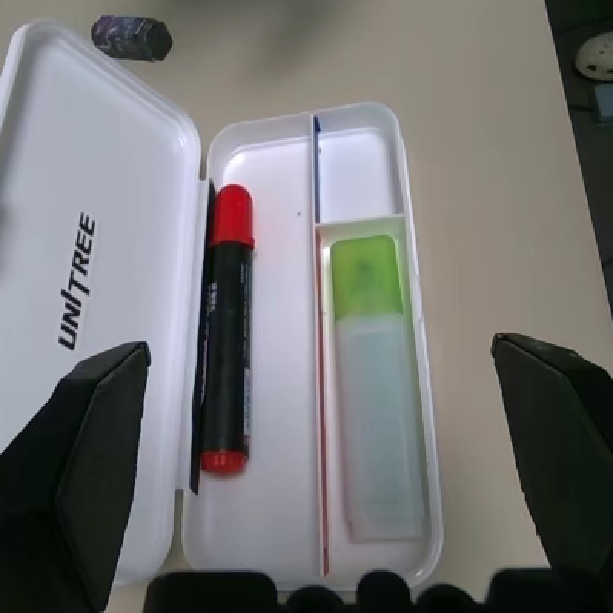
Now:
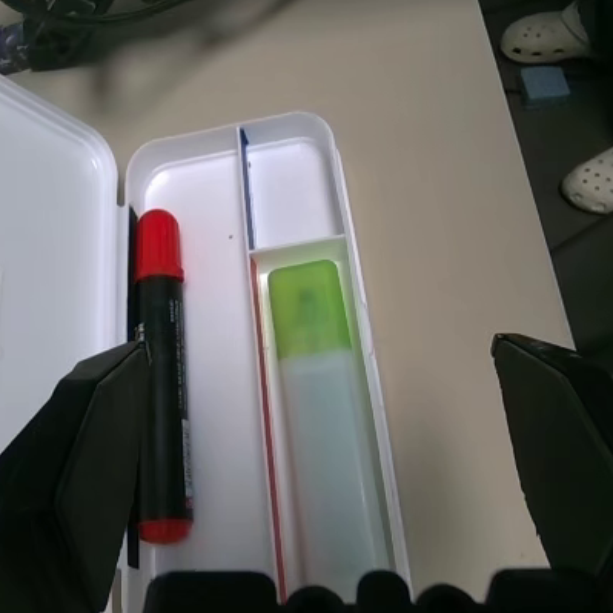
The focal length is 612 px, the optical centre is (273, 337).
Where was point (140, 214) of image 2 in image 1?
[219, 188]
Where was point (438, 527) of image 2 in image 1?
[473, 481]
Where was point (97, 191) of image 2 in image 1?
[182, 165]
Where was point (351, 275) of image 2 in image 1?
[407, 253]
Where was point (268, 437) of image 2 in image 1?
[321, 390]
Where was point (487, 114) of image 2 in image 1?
[548, 112]
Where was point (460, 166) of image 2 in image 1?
[517, 159]
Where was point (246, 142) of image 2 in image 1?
[319, 129]
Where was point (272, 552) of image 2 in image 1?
[318, 491]
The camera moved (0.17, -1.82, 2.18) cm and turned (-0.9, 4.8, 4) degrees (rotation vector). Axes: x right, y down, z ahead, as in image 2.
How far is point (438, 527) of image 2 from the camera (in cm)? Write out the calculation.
In image 1: (473, 481)
Lens distortion: small
Without the rotation = (473, 481) rotated by (0.9, -4.8, -4) degrees = (426, 455)
Shift in y = 455 - 527 = -72 px
Pixels from centre = 455 - 337 = 118 px
Depth = (focal length · move down - pixels from centre · move ahead) / shift = (612 · (-1.82) - 118 · 2.18) / (-72) = (-1113.84 - 257.24) / (-72) = -1371.08 / (-72) = 19.0 cm
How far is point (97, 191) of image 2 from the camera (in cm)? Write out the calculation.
In image 1: (182, 165)
Lens distortion: small
Without the rotation = (182, 165) rotated by (0.9, -4.8, -4) degrees = (116, 160)
Shift in y = 160 - 191 = -31 px
Pixels from centre = 160 - 337 = -177 px
Depth = (focal length · move down - pixels from centre · move ahead) / shift = (612 · (-1.82) - (-177) · 2.18) / (-31) = (-1113.84 - (-385.86)) / (-31) = -727.98 / (-31) = 23.5 cm
